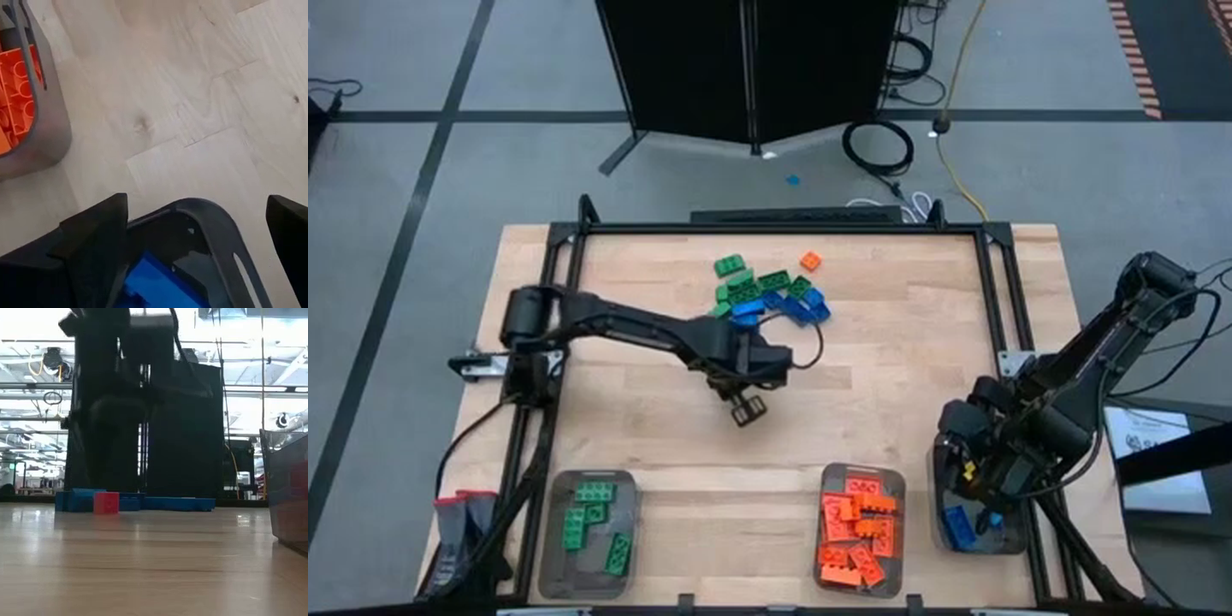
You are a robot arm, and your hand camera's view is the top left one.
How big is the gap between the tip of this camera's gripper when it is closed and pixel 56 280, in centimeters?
6.6

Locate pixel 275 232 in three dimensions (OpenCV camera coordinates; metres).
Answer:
(0.044, 0.028, 0.097)

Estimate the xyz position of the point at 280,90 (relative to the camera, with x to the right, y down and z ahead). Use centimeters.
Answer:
(10.8, -5.4, 22.9)

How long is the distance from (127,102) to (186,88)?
50mm

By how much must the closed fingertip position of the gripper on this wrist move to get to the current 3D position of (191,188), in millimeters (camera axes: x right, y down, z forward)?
(11, 8, 112)

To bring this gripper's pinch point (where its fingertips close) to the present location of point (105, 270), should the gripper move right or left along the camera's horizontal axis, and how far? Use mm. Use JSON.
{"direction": "left", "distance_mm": 33}

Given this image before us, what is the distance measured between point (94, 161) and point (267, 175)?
14.0 centimetres

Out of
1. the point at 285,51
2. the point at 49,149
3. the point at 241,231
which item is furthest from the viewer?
the point at 285,51

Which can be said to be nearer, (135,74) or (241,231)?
(241,231)

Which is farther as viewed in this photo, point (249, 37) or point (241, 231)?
point (249, 37)

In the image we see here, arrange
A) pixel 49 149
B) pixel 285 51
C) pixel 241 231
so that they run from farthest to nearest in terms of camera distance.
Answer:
pixel 285 51 > pixel 241 231 > pixel 49 149

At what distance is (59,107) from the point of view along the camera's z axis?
206 mm

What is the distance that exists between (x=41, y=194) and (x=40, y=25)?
14.3 centimetres

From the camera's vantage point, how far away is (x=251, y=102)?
0.228 m

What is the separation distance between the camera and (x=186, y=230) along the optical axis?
0.215m

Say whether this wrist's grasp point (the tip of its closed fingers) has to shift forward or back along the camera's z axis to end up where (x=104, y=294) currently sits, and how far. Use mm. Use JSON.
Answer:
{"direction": "back", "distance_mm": 26}

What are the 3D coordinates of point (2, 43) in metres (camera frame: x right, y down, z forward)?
(-0.126, -0.092, 0.242)

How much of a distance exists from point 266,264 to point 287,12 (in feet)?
0.712

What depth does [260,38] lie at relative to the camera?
0.236 metres

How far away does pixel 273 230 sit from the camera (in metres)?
0.100

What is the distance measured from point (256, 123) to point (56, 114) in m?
0.154

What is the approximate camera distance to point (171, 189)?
220 millimetres

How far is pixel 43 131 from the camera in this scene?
6.31 inches

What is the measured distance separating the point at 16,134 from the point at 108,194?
0.078 m

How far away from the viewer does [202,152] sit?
223mm

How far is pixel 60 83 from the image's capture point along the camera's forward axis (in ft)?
0.776
